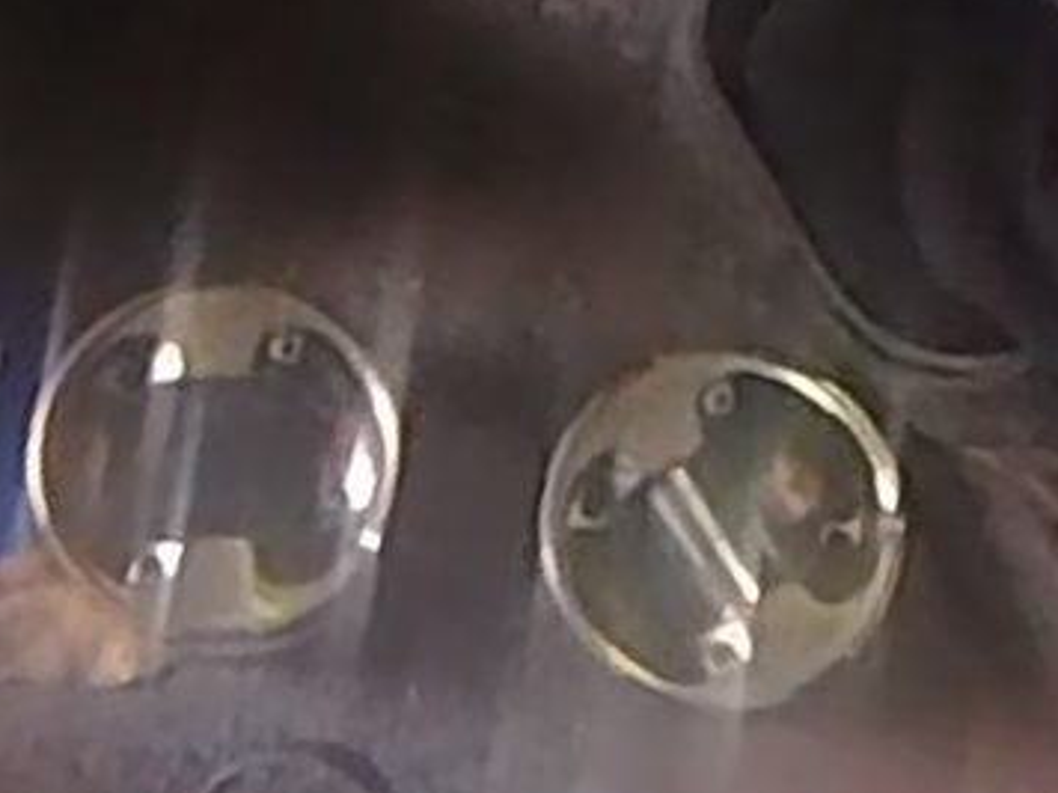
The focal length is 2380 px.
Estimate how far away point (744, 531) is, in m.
0.60
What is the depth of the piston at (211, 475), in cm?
63.1
